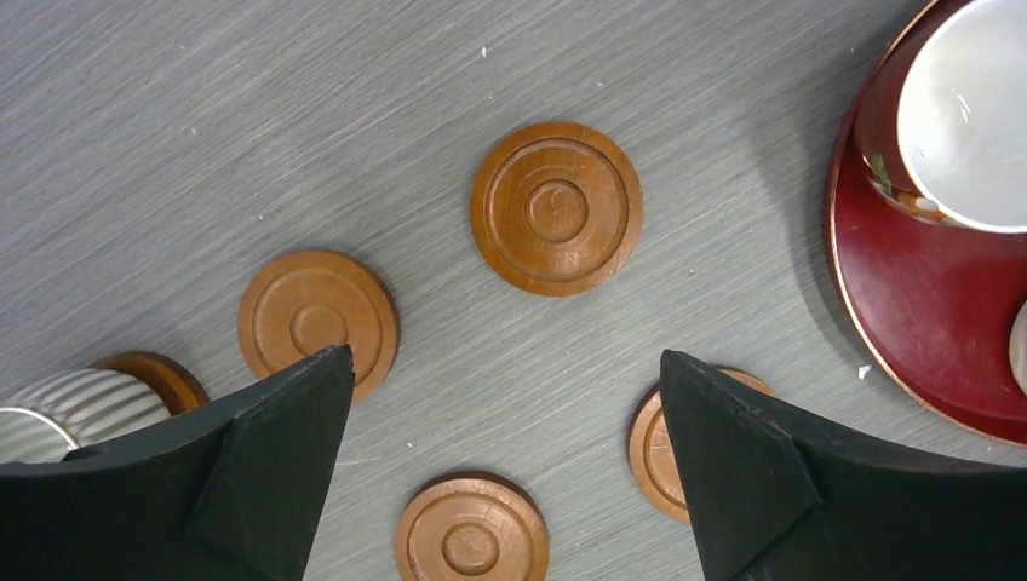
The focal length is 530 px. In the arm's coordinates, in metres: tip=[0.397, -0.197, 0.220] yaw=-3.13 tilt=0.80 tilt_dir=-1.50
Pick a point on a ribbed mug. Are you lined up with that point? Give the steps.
Ribbed mug: at (61, 412)
Spot straight below the gripper: (529, 298)
Error right in the image ≈ -0.264 m
Error up in the image ≈ -0.059 m
Image right, in the arm's axes = (cos(yaw), sin(yaw)) = (cos(-3.13), sin(-3.13)) = (-1.000, -0.012)
Image up, in the arm's axes = (-sin(yaw), cos(yaw)) = (0.012, -1.000)
Move = error right × image right + error up × image up = -0.264 × (-1.000, -0.012) + (-0.059) × (0.012, -1.000) = (0.263, 0.062) m
New position = tip + move = (0.397, -0.197) + (0.263, 0.062) = (0.660, -0.135) m
Distance to move = √(0.263² + 0.062²) = 0.270 m
Lined up (within 0.02 m)? 0.270 ≥ 0.02, so no
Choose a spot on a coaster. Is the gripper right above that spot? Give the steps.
Coaster: at (159, 375)
Spot straight below the gripper: (529, 298)
Error right in the image ≈ -0.258 m
Error up in the image ≈ -0.053 m
Image right, in the arm's axes = (cos(yaw), sin(yaw)) = (cos(-3.13), sin(-3.13)) = (-1.000, -0.012)
Image up, in the arm's axes = (-sin(yaw), cos(yaw)) = (0.012, -1.000)
Move = error right × image right + error up × image up = -0.258 × (-1.000, -0.012) + (-0.053) × (0.012, -1.000) = (0.257, 0.056) m
New position = tip + move = (0.397, -0.197) + (0.257, 0.056) = (0.654, -0.141) m
Distance to move = √(0.257² + 0.056²) = 0.263 m
Lined up (within 0.02 m)? 0.263 ≥ 0.02, so no
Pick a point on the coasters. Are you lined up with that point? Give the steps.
Coasters: at (556, 207)
Spot straight below the gripper: (529, 298)
Error right in the image ≈ 0.018 m
Error up in the image ≈ 0.059 m
Image right, in the arm's axes = (cos(yaw), sin(yaw)) = (cos(-3.13), sin(-3.13)) = (-1.000, -0.012)
Image up, in the arm's axes = (-sin(yaw), cos(yaw)) = (0.012, -1.000)
Move = error right × image right + error up × image up = 0.018 × (-1.000, -0.012) + 0.059 × (0.012, -1.000) = (-0.017, -0.059) m
New position = tip + move = (0.397, -0.197) + (-0.017, -0.059) = (0.380, -0.256) m
Distance to move = √((-0.017)² + (-0.059)²) = 0.061 m
Lined up (within 0.02 m)? 0.061 ≥ 0.02, so no
